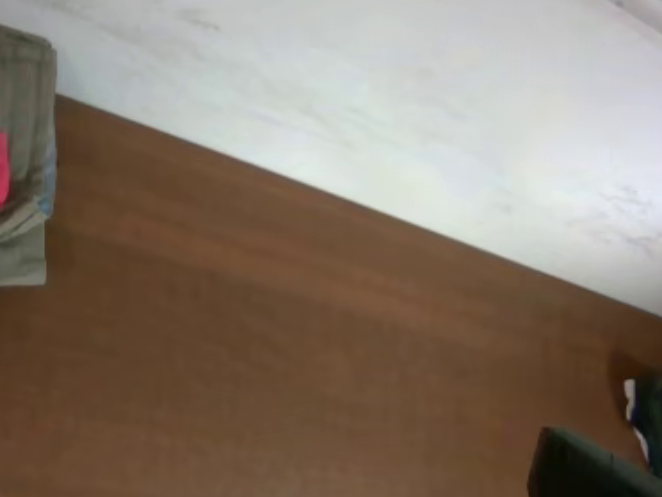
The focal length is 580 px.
distance from the surface at [440, 91] to the surface at [234, 179] (centimetres):
25.1
range the surface at [333, 241] to the surface at [381, 123] (centimetres):
16.5
true distance the surface at [285, 50] to the surface at [125, 225] (centimetres):
23.9
the surface at [125, 225] observed depth (centimetres):
58.4
extra camera distance the surface at [234, 179] compared to the surface at [440, 91] (centimetres):
9.2
foreground pick, the surface at [285, 50] vs the surface at [381, 123]:
surface at [285, 50]
the surface at [98, 391]-the surface at [333, 241] closer to camera:
surface at [98, 391]
